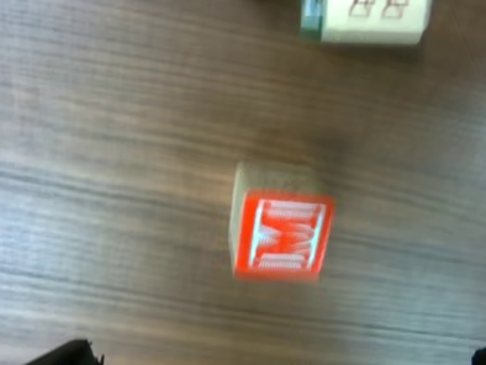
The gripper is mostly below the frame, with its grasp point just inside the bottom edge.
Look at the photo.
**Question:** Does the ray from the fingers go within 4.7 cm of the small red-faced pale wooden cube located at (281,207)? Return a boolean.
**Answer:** True

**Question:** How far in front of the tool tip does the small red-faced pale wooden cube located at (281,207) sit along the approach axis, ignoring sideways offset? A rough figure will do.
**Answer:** About 4 cm.

